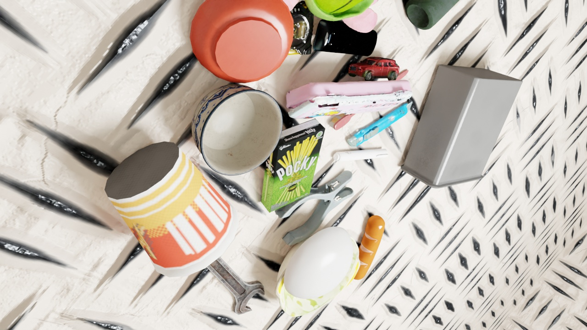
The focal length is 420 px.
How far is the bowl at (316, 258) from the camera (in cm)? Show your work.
Endpoints: (288, 292), (350, 235)
Physical size ≈ 14.7 cm
Size in pixels = √((350 − 288)² + (292 − 235)²) = 84 px
Depth = focal length × physical size ÷ size in pixels = 420 × 14.7 ÷ 84 = 73.5 cm
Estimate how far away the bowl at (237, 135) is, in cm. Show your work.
Endpoints: (232, 83), (232, 176)
Physical size ≈ 11.8 cm
Size in pixels = 176 − 83 = 93 px
Depth = focal length × physical size ÷ size in pixels = 420 × 11.8 ÷ 93 = 53.3 cm
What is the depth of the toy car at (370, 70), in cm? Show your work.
Endpoints: (348, 68), (399, 68)
Physical size ≈ 7.9 cm
Size in pixels = 399 − 348 = 51 px
Depth = focal length × physical size ÷ size in pixels = 420 × 7.9 ÷ 51 = 65.1 cm
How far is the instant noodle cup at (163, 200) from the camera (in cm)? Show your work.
Endpoints: (136, 151), (210, 264)
Physical size ≈ 16.4 cm
Size in pixels = √((210 − 136)² + (264 − 151)²) = 135 px
Depth = focal length × physical size ÷ size in pixels = 420 × 16.4 ÷ 135 = 51.0 cm
